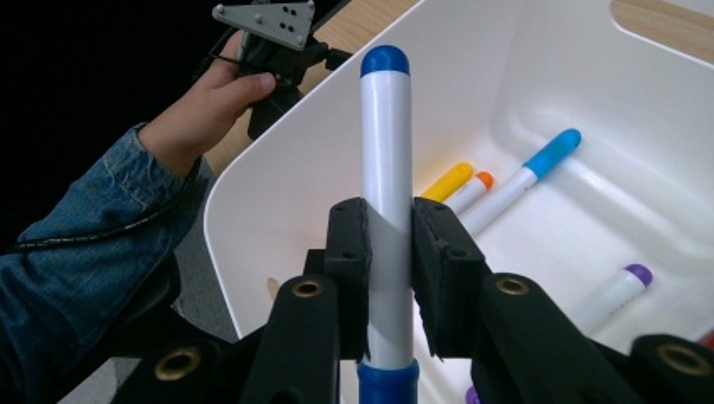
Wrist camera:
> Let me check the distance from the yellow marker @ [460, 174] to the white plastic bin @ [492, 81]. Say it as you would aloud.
seventy-two millimetres
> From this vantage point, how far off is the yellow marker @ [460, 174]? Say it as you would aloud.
two hundred eighty-nine millimetres
